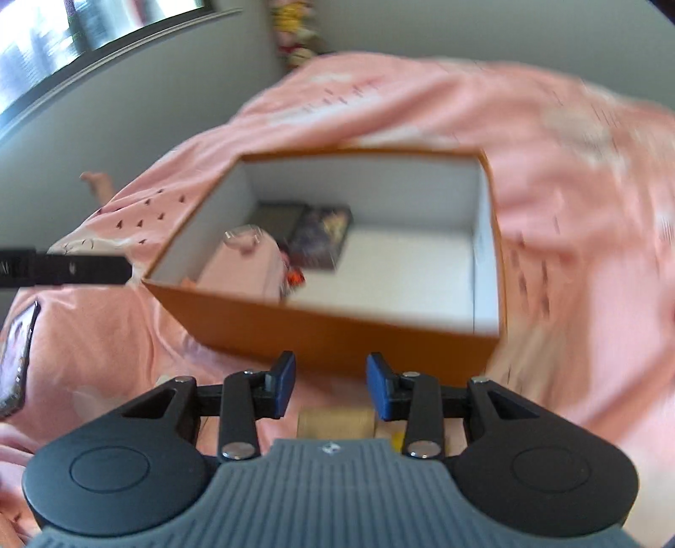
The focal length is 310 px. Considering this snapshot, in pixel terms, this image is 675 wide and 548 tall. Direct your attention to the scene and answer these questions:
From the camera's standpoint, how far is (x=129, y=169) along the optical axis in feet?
3.912

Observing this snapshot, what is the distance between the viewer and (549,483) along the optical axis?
0.133 feet

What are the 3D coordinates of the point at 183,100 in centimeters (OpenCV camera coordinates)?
(-76.9, -95.4, 130.1)

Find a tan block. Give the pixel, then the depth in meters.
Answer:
(335, 424), 0.223 meters

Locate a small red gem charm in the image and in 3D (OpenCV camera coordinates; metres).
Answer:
(295, 278), at (-0.043, -0.008, 0.368)

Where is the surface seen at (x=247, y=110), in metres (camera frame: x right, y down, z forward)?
(-0.222, -0.458, 0.721)

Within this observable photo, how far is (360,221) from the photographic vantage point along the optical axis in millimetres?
413

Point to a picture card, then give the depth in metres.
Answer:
(325, 240), 0.375 metres

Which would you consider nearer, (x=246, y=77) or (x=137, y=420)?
(x=137, y=420)

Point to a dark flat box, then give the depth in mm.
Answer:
[276,215], 407 mm

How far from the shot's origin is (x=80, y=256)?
13.8 centimetres

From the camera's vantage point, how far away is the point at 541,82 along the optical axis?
612mm

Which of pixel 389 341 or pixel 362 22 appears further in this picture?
pixel 362 22

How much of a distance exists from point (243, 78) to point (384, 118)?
5.217 feet

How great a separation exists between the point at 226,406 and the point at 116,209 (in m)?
0.591

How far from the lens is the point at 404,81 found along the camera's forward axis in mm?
533

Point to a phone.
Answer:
[16,358]

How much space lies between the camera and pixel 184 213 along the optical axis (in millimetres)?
473

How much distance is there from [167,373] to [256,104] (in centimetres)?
71.2

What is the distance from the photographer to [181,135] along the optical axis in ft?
4.520

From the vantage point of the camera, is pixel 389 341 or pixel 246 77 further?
pixel 246 77

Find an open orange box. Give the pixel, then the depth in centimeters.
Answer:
(337, 332), 21.2 centimeters

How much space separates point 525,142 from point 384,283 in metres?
0.312
